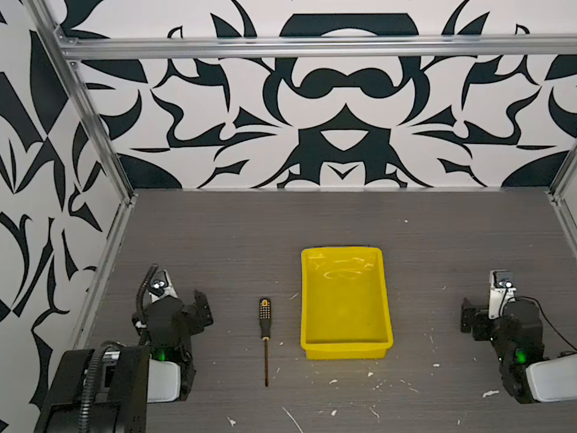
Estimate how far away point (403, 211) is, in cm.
126.1
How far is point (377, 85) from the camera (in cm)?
104.1
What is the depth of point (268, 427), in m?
0.849
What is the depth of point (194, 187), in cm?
127.7
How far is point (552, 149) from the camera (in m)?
1.190
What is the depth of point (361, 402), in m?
0.874
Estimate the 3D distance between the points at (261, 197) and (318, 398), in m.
0.592
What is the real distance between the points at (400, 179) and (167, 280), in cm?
69.9
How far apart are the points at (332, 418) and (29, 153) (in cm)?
77.4
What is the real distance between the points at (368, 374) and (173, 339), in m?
0.390
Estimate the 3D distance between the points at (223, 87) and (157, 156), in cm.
29.3
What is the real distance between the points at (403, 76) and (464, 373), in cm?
65.7
